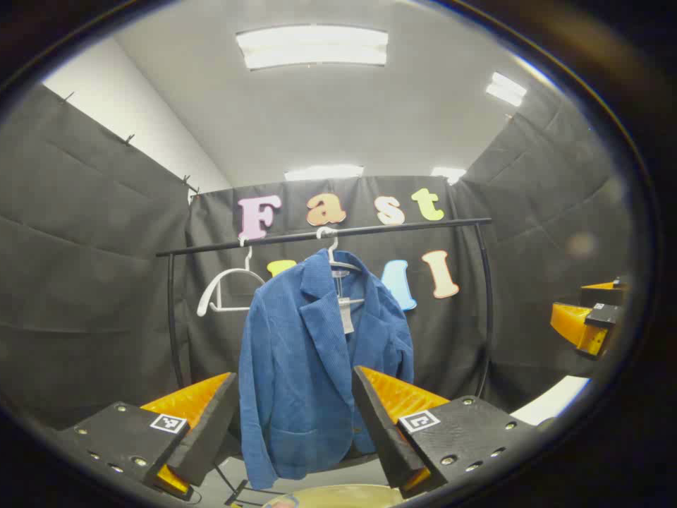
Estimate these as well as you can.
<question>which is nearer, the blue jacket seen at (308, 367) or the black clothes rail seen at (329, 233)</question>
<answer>the blue jacket</answer>
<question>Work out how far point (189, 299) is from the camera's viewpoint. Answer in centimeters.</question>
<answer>approx. 103.7 centimeters</answer>
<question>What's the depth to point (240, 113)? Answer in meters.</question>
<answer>approx. 1.867 meters</answer>
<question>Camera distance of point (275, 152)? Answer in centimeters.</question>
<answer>approx. 263.8 centimeters</answer>
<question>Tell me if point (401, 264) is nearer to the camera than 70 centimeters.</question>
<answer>no</answer>
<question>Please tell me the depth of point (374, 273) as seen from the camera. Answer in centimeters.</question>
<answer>approx. 119.3 centimeters</answer>
